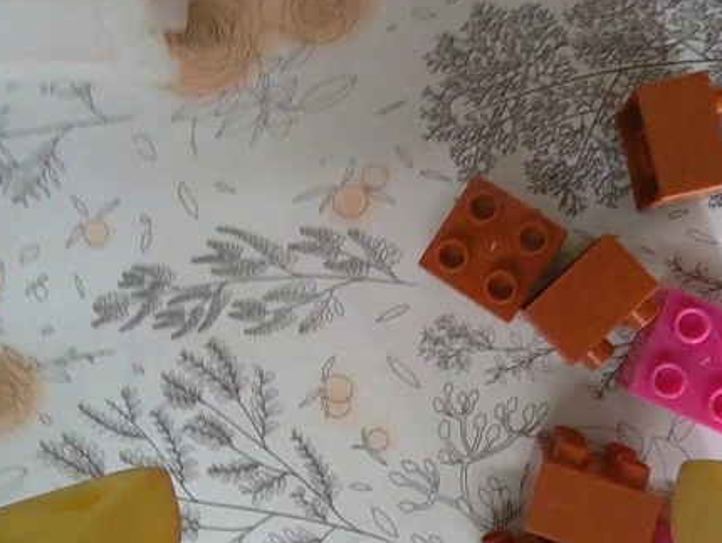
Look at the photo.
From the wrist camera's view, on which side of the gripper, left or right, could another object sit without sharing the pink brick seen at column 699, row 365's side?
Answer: left
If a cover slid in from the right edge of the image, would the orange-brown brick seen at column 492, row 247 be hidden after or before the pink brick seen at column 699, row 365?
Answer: after
